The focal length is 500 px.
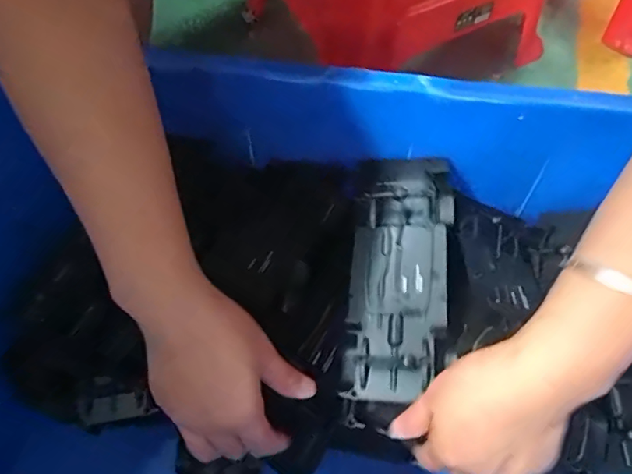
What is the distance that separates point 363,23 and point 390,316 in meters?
0.420

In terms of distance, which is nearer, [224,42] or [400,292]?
[400,292]

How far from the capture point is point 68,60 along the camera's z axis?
245 mm

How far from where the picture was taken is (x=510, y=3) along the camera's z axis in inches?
27.02

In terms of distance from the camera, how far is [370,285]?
14.41 inches

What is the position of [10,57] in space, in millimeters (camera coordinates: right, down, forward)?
(-138, -81, 229)

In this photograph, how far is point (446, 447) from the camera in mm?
286

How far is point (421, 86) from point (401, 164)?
0.238 ft

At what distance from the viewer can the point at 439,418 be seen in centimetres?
28.2

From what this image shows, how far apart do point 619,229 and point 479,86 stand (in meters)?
0.176

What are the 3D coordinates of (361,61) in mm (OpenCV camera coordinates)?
(60, -229, 658)

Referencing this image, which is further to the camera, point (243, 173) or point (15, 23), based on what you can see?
point (243, 173)

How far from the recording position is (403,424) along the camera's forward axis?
0.319 m

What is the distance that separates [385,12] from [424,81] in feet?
0.970

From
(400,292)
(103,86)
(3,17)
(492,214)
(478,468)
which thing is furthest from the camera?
(492,214)

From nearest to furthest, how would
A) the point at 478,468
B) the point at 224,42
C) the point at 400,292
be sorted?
1. the point at 478,468
2. the point at 400,292
3. the point at 224,42

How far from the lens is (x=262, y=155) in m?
0.444

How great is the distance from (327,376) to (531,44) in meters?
0.670

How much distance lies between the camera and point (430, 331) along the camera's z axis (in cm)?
33.7

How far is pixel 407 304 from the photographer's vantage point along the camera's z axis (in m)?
0.354

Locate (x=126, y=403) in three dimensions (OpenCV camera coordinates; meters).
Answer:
(-0.143, 0.125, 0.380)

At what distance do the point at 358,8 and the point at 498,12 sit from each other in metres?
0.214

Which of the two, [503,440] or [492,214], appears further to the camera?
[492,214]
